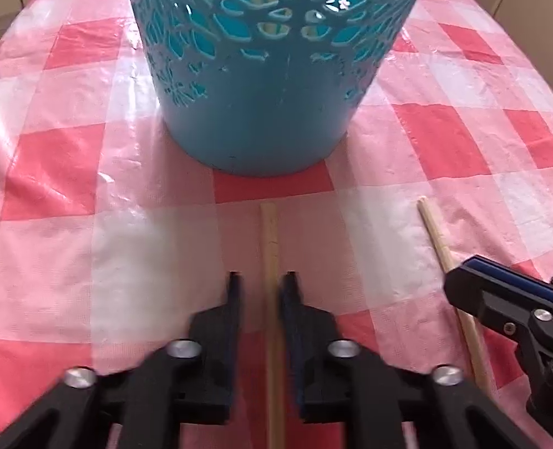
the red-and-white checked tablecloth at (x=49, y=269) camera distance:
12.1 centimetres
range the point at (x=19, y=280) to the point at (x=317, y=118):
14.3 centimetres
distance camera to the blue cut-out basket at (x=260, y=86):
10.3 centimetres
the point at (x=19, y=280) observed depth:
11.6 centimetres
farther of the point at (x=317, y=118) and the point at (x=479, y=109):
the point at (x=479, y=109)
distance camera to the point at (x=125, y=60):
18.2 centimetres
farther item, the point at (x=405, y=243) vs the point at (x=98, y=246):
the point at (x=405, y=243)
